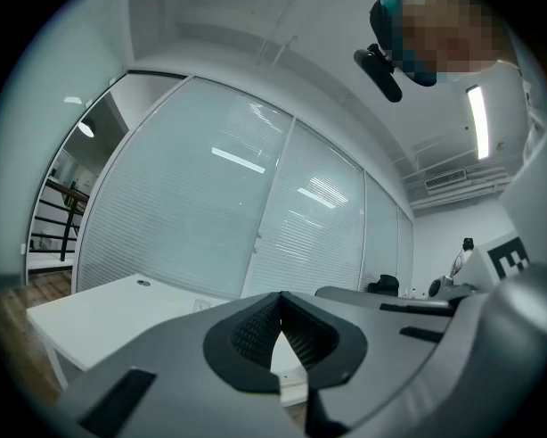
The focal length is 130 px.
- What's the z-distance of the spot at 285,180 from the camera? Give it in inches.
- Maybe 37.4 inches.
- Range to the spot at 367,248? Give it in inches.
- It's 47.8 inches away.
- Please identify which of the spot at 207,170 and the spot at 372,218 is nearest the camera.
- It looks like the spot at 207,170 is nearer.
- For this image, determine the depth of the spot at 298,287. Give it in inches.
- The spot at 298,287 sits about 33.4 inches away.
- From where this photo was taken, how far away is the spot at 200,251? Give it in inches.
- Somewhere near 26.0 inches.
- Depth estimate for the spot at 322,199, please. Give it in inches.
- Close to 41.9 inches.
